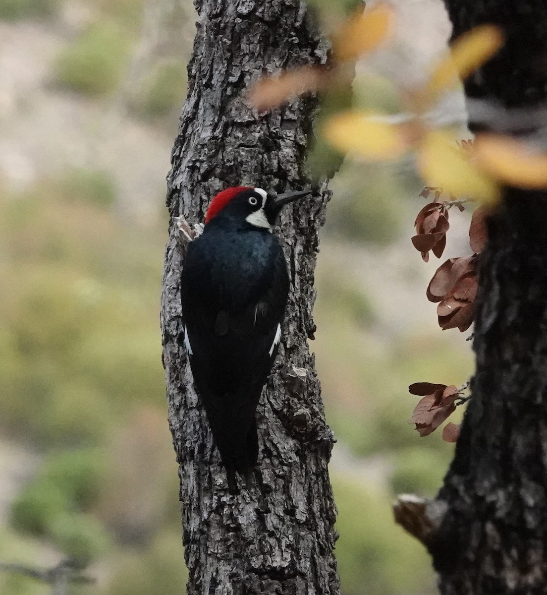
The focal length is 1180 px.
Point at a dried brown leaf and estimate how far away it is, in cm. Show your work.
Position in the image: (431, 413)
Endpoints: (415, 425), (457, 395)
Size in pixels = √((457 − 415)² + (425 − 395)²) = 52 px
Physical size ≈ 3.4 cm
Distance = focal length × physical size ÷ size in pixels = 1180 × 3.4 ÷ 52 = 77.2 cm
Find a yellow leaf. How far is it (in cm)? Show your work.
Position in the image: (454, 169)
Endpoints: (422, 145), (494, 202)
Size in pixels = √((494 − 422)² + (202 − 145)²) = 92 px
Physical size ≈ 3.6 cm
Distance = focal length × physical size ÷ size in pixels = 1180 × 3.6 ÷ 92 = 46.2 cm
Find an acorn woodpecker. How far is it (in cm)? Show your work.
Position in the image: (235, 317)
Endpoints: (231, 491), (243, 186)
Size in pixels = √((243 − 231)² + (491 − 186)²) = 305 px
Physical size ≈ 21.6 cm
Distance = focal length × physical size ÷ size in pixels = 1180 × 21.6 ÷ 305 = 83.6 cm
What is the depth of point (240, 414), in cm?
78.2
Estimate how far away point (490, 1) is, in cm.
52.3
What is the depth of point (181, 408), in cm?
82.9
